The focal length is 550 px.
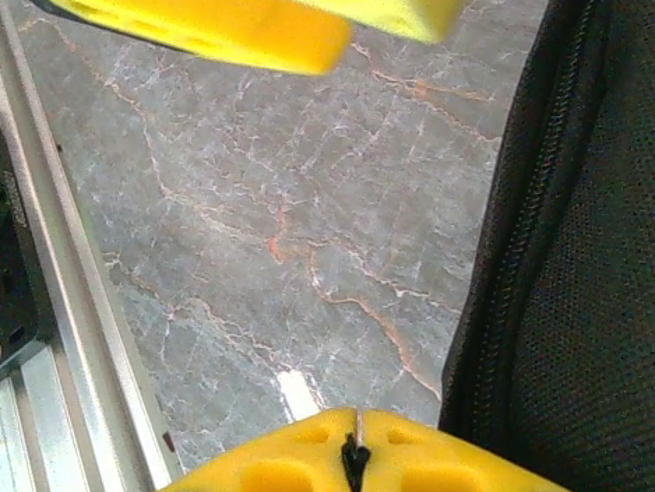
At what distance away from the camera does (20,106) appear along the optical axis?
1.280ft

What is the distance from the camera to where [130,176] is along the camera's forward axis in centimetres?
31.7

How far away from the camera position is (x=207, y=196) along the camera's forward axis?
0.947 feet

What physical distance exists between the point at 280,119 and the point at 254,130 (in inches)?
0.60

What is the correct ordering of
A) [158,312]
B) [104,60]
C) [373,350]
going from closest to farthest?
[373,350] → [158,312] → [104,60]

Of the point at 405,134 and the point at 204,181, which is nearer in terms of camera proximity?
the point at 405,134

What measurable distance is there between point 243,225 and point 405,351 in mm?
104

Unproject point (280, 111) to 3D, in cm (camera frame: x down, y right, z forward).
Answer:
(-7.0, -2.4, 28.5)

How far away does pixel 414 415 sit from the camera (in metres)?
0.211

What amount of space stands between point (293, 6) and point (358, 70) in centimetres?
15.4

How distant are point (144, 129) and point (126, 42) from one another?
0.075m

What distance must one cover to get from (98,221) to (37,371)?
0.282 feet

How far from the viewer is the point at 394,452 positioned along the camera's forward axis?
0.075 meters

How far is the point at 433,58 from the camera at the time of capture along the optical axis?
0.255 m

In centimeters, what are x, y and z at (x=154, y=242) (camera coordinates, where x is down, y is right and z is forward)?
(-0.2, -9.1, 29.5)

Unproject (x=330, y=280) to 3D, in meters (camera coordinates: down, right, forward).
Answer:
(0.015, 0.002, 0.244)

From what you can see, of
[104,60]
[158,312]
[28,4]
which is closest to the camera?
[158,312]

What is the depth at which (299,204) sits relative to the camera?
0.263 metres

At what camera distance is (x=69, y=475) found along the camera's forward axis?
27.2cm

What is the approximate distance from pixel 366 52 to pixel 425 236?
10.5cm

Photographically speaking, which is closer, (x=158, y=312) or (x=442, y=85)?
(x=442, y=85)

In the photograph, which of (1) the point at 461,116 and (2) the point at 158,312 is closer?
(1) the point at 461,116

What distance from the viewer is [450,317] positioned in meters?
0.216
